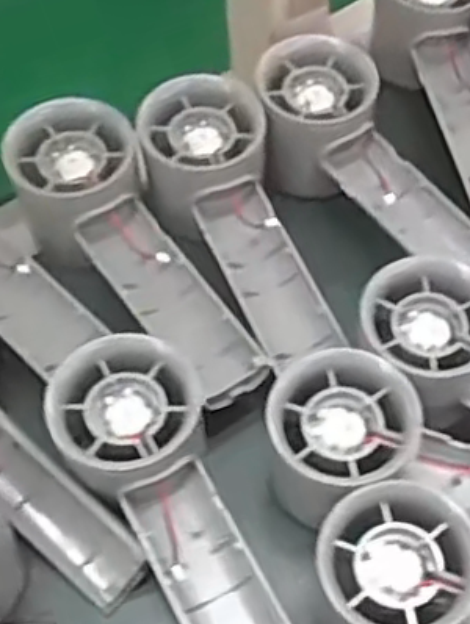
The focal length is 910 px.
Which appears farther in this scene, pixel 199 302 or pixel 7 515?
pixel 199 302

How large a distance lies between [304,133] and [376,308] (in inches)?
4.16

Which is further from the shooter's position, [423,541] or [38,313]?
[38,313]

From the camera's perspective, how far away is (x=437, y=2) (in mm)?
476

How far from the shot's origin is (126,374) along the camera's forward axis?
355mm

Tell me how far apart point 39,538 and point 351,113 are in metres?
0.237

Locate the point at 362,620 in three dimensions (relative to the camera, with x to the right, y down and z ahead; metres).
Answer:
(0.044, 0.106, 0.301)

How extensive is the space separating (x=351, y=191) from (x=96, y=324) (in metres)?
0.134

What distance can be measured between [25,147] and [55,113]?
0.020m

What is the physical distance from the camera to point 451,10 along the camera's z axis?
463 millimetres

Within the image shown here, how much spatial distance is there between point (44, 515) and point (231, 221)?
15.4 cm

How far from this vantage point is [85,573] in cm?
35.8

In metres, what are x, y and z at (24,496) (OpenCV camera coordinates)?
(-0.084, 0.074, 0.363)

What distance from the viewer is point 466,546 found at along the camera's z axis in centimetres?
31.4

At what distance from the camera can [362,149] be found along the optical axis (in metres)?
0.444

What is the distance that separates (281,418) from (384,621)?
0.279 feet

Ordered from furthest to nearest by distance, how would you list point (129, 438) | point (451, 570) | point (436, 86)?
point (436, 86)
point (129, 438)
point (451, 570)

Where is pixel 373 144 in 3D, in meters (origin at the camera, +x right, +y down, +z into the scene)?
(0.068, -0.081, 0.444)

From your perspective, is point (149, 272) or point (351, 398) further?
point (149, 272)

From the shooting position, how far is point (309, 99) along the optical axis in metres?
0.436

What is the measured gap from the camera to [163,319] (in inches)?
15.73

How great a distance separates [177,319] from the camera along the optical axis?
1.310 ft

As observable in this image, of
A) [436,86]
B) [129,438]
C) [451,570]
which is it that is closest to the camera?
[451,570]
